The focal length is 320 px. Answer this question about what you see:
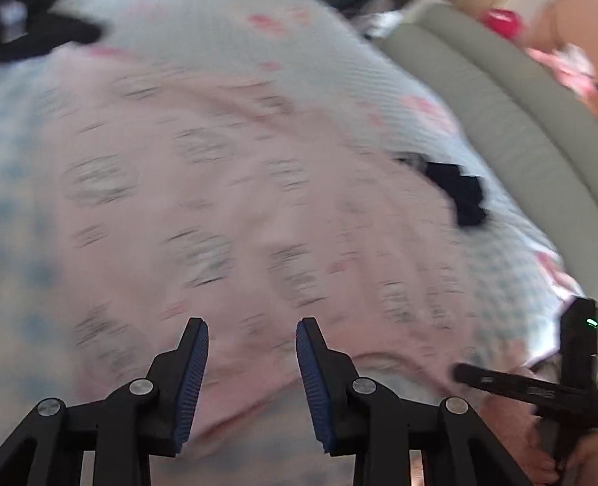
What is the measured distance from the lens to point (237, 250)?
0.608 ft

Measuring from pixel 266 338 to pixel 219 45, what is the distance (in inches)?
17.53

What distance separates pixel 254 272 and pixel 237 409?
0.079m

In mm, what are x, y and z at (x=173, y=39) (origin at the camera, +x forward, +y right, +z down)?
(356, -165, -292)

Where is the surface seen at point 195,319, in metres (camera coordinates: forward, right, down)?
(0.110, -0.037, 0.028)

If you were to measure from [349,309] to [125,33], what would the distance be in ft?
1.398

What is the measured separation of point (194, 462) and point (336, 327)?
11.7cm

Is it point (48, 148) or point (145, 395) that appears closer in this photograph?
point (145, 395)

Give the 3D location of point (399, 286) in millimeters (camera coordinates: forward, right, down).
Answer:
(258, 86, 36)

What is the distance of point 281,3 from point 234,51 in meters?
0.517

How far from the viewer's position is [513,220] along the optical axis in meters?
0.538

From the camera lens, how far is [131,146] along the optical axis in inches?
7.41

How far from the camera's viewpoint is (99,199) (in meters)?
0.154

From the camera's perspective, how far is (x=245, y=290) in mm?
172

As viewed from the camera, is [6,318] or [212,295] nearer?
[6,318]

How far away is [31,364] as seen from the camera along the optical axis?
0.090 metres

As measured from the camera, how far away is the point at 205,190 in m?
0.200

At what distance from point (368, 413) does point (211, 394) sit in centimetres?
8.9

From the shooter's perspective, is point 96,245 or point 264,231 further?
point 264,231

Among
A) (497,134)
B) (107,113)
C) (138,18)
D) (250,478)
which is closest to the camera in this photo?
(250,478)

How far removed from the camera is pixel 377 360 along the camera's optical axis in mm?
202

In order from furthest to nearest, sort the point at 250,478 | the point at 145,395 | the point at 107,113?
the point at 107,113, the point at 250,478, the point at 145,395

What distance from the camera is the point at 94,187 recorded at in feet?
0.512
